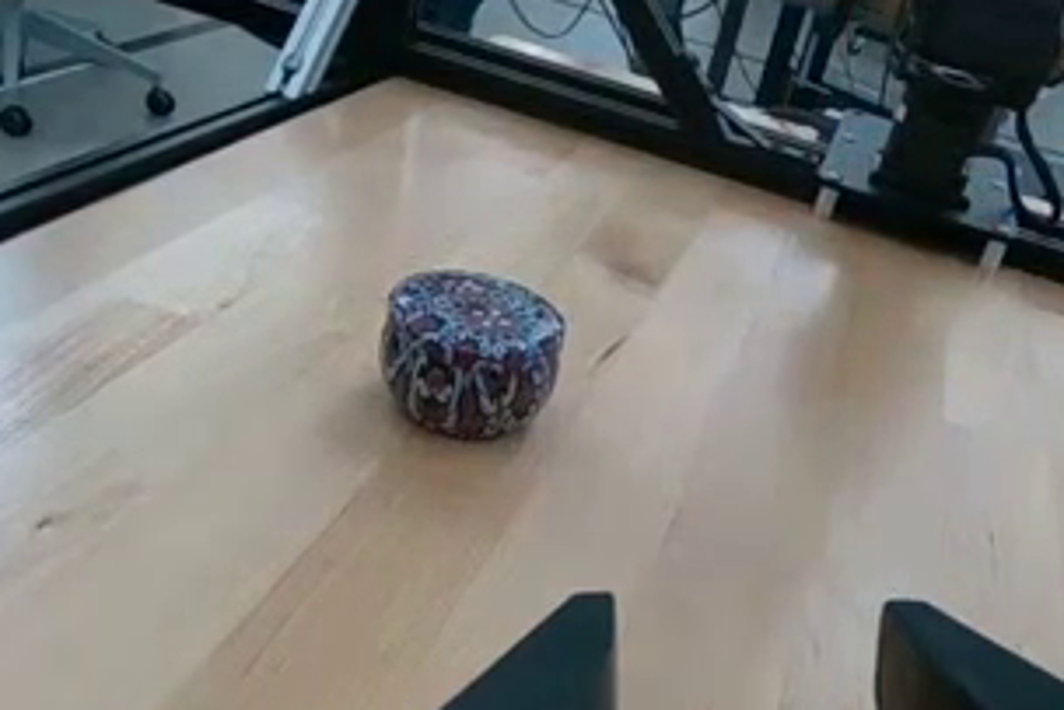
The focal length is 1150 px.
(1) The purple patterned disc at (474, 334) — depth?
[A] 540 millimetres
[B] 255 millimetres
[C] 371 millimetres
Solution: C
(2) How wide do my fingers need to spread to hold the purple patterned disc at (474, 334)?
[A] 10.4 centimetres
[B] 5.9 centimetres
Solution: B
